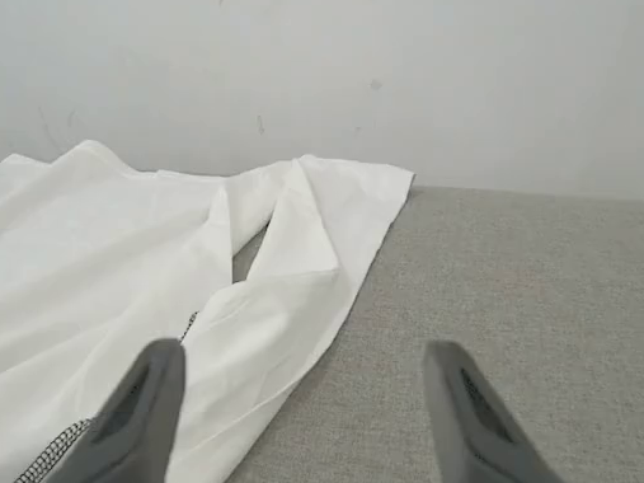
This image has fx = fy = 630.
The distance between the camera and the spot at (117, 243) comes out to 42 cm.
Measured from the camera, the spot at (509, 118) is 64 cm away.
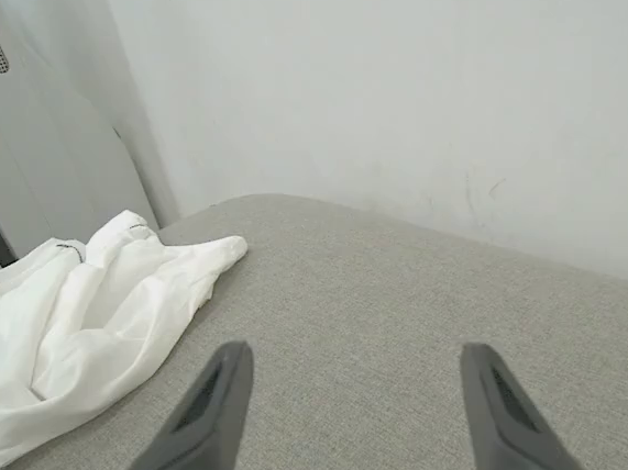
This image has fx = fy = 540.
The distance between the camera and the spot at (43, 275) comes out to 54 cm.
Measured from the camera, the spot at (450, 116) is 65 cm away.
